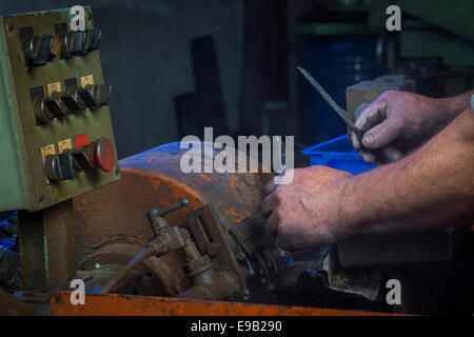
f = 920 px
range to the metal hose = 5 ft
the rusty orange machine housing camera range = 5 ft
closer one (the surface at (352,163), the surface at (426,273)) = The surface at (426,273)
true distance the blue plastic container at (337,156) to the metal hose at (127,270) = 2 ft
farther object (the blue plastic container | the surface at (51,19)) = The blue plastic container
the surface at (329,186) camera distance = 5 ft
